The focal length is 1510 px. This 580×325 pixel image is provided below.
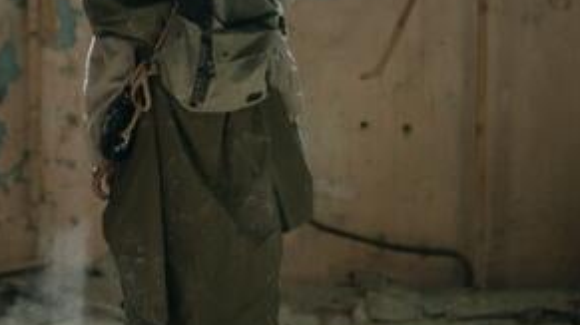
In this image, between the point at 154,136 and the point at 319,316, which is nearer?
the point at 154,136

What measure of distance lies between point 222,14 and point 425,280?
91.4 inches

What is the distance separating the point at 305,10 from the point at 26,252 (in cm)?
147

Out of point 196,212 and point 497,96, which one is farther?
point 497,96

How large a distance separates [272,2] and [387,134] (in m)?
1.87

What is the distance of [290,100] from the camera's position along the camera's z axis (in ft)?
14.2

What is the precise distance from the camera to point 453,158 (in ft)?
19.8

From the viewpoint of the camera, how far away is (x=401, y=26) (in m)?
5.95

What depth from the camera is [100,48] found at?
414 cm

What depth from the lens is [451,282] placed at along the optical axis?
6.11 metres

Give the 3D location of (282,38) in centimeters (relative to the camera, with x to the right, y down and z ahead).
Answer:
(-2, -35, 425)

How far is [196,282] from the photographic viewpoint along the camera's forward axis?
4.23m

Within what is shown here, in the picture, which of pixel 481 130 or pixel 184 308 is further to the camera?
pixel 481 130

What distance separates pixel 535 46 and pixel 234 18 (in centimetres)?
216

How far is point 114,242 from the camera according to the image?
13.9 ft

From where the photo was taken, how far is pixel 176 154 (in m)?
4.17

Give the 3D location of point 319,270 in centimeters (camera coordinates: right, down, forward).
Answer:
(12, 43, 609)

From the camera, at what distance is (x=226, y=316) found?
14.0ft

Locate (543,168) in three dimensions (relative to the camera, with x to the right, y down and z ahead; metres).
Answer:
(1.01, 0.02, 6.05)

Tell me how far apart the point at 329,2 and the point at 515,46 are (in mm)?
750

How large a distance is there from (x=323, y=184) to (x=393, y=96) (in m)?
0.45
